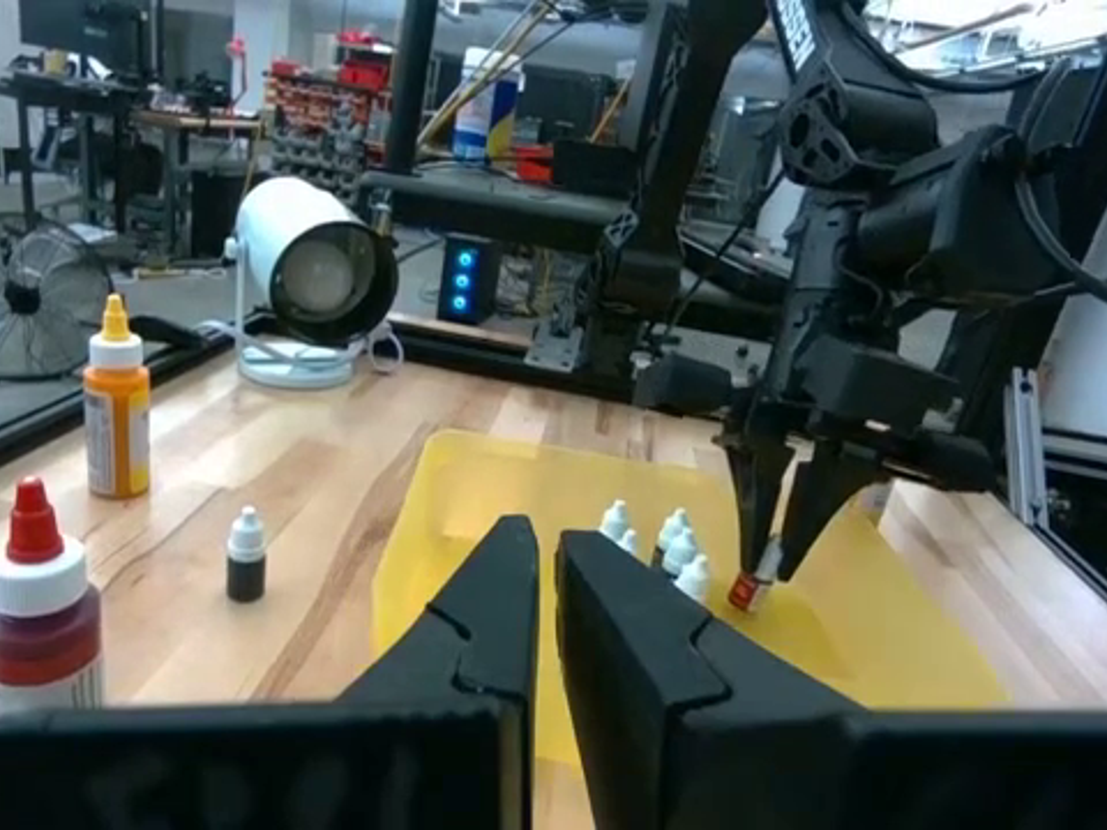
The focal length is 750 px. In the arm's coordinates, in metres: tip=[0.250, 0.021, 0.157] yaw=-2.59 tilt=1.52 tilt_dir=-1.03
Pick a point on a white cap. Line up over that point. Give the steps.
White cap: pixel (245, 531)
Where the gripper would land: below the image
Offset right in the image ≈ -0.115 m
Offset up in the image ≈ 0.246 m
Image right, in the arm's axes = (cos(yaw), sin(yaw)) = (cos(-2.59), sin(-2.59)) = (-0.852, -0.524)
Image up, in the arm's axes = (-sin(yaw), cos(yaw)) = (0.524, -0.852)
Move = offset right * image right + offset up * image up = -0.115 * (-0.852, -0.524) + 0.246 * (0.524, -0.852) = (0.227, -0.149) m
New position = tip + move = (0.250, 0.021) + (0.227, -0.149) = (0.477, -0.128) m
Distance to move = sqrt(0.227^2 + (-0.149)^2) = 0.272 m
Lined up to begin with (within 0.02 m)? 0.272 >= 0.02, so no
